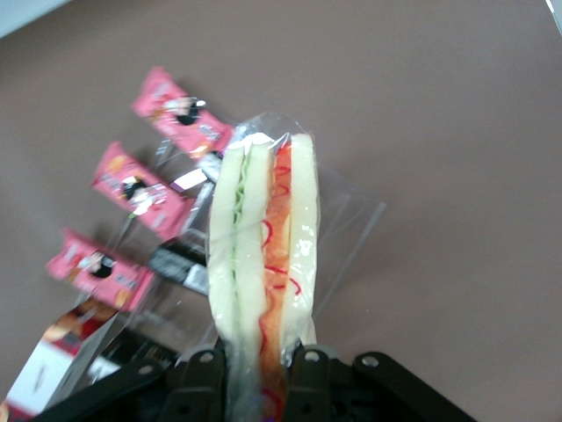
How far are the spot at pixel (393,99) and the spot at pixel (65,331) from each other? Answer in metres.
0.47 m
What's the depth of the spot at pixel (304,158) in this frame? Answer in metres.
0.17 m
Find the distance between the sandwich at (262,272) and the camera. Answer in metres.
0.13 m
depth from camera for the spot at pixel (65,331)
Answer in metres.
0.35 m
